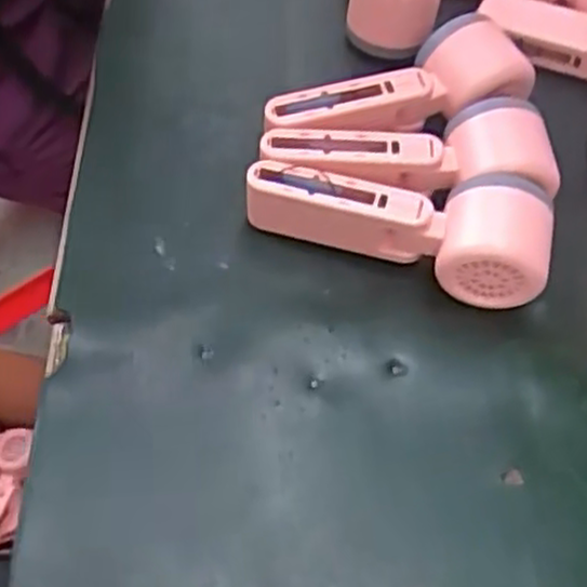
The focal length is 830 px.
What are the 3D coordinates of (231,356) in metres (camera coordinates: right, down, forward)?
(-0.033, 0.034, 0.444)

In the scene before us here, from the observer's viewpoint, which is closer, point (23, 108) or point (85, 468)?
point (85, 468)

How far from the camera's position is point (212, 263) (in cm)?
47.5

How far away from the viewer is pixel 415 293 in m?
0.476

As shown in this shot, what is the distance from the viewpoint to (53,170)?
0.785 m

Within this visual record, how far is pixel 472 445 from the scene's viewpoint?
43.3cm

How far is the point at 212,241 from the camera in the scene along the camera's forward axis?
487 millimetres

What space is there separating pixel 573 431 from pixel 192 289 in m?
0.217

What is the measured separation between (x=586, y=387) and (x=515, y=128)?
146 mm

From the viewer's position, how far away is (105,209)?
1.606 ft

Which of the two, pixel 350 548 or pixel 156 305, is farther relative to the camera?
pixel 156 305

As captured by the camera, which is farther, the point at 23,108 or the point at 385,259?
the point at 23,108

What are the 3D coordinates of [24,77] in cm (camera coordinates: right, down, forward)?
(-24.4, -19.6, 73.3)

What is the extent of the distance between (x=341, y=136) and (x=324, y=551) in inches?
8.99

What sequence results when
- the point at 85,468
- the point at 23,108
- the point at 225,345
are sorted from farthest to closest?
1. the point at 23,108
2. the point at 225,345
3. the point at 85,468

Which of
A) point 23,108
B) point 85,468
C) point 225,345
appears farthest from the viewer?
point 23,108

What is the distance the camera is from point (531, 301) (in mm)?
462

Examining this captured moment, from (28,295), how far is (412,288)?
76.0cm

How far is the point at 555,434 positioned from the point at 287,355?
0.144m

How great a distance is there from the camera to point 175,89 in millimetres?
468

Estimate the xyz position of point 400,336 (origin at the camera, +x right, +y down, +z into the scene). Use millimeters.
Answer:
(59, 24, 461)

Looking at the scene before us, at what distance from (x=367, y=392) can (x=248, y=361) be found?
65 mm

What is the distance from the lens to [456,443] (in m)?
0.433
